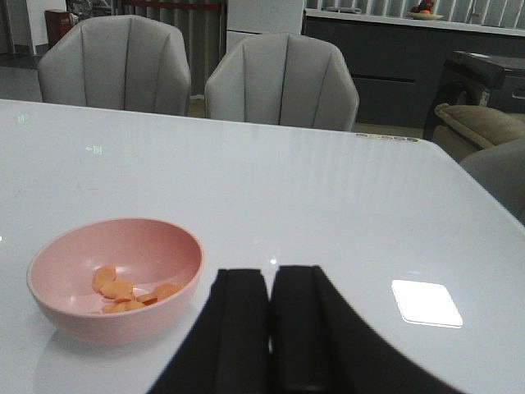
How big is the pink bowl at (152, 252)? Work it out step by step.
Actual span ≈ 13.1 cm
Opposite edges: (36, 301), (202, 259)
Span in the image = sqrt((202 - 36)^2 + (301 - 259)^2) = 171 px
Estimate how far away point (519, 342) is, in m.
0.369
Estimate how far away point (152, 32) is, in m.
1.307
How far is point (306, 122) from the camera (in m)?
1.298
